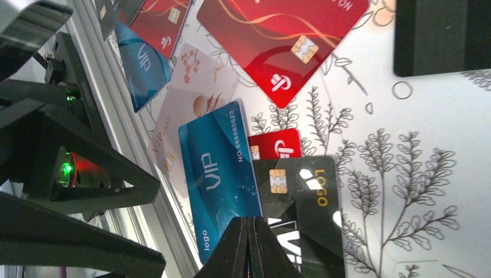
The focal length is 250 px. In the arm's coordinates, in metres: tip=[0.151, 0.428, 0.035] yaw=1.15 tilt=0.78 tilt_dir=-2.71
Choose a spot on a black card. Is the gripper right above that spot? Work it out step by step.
Black card: at (442, 46)
Where the gripper would land: (283, 216)
Offset right in the image ≈ 0.060 m
Offset up in the image ≈ 0.063 m
Image right, in the arm's axes = (cos(yaw), sin(yaw)) = (cos(1.15), sin(1.15)) = (0.408, 0.913)
Image up, in the arm's axes = (-sin(yaw), cos(yaw)) = (-0.913, 0.408)
Move = offset right * image right + offset up * image up = 0.060 * (0.408, 0.913) + 0.063 * (-0.913, 0.408) = (-0.033, 0.080) m
New position = tip + move = (0.151, 0.428) + (-0.033, 0.080) = (0.118, 0.508) m
Length of the move = sqrt((-0.033)^2 + 0.080^2) = 0.087 m
Lined up (within 0.02 m)? 0.087 >= 0.02, so no
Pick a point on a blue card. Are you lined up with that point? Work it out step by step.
Blue card: at (220, 178)
Where the gripper would land: (283, 216)
Offset right in the image ≈ -0.038 m
Offset up in the image ≈ 0.015 m
Image right, in the arm's axes = (cos(yaw), sin(yaw)) = (cos(1.15), sin(1.15)) = (0.408, 0.913)
Image up, in the arm's axes = (-sin(yaw), cos(yaw)) = (-0.913, 0.408)
Move = offset right * image right + offset up * image up = -0.038 * (0.408, 0.913) + 0.015 * (-0.913, 0.408) = (-0.029, -0.029) m
New position = tip + move = (0.151, 0.428) + (-0.029, -0.029) = (0.122, 0.399) m
Length of the move = sqrt((-0.029)^2 + (-0.029)^2) = 0.041 m
Lined up (within 0.02 m)? 0.041 >= 0.02, so no
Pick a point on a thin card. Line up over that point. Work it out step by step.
Thin card: at (273, 145)
Where the gripper would land: (283, 216)
Offset right in the image ≈ -0.005 m
Offset up in the image ≈ 0.033 m
Image right, in the arm's axes = (cos(yaw), sin(yaw)) = (cos(1.15), sin(1.15)) = (0.408, 0.913)
Image up, in the arm's axes = (-sin(yaw), cos(yaw)) = (-0.913, 0.408)
Move = offset right * image right + offset up * image up = -0.005 * (0.408, 0.913) + 0.033 * (-0.913, 0.408) = (-0.032, 0.009) m
New position = tip + move = (0.151, 0.428) + (-0.032, 0.009) = (0.119, 0.437) m
Length of the move = sqrt((-0.032)^2 + 0.009^2) = 0.033 m
Lined up before moving (within 0.02 m)? 0.033 >= 0.02, so no
